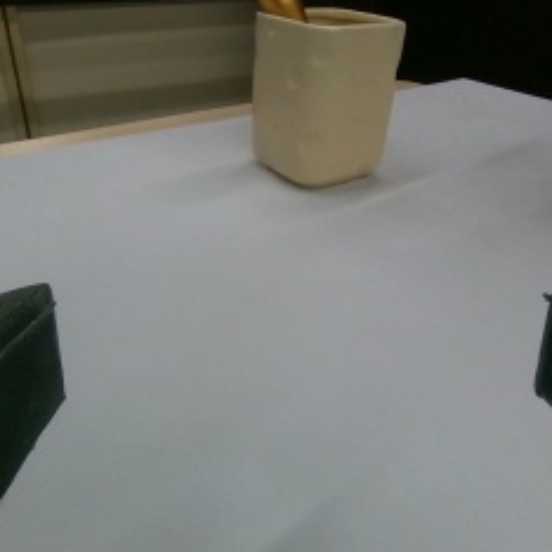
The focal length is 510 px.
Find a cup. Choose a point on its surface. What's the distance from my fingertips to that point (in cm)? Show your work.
Where the fingertips would meet: pixel (292, 303), depth ≈ 11.4 cm
Cup: pixel (326, 97), depth ≈ 32.7 cm
Ahead = object depth − fingertip depth = 32.7 − 11.4 = 21.3 cm
Right of the fingertips ≈ 4.0 cm
Down from the fingertips ≈ -11.8 cm
Straight-line distance = √(ahead² + right² + down²) = √(21.3² + 4.0² + (-11.8)²) = 24.7 cm
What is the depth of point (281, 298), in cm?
26.2
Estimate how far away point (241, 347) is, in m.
0.230
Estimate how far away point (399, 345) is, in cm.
23.4
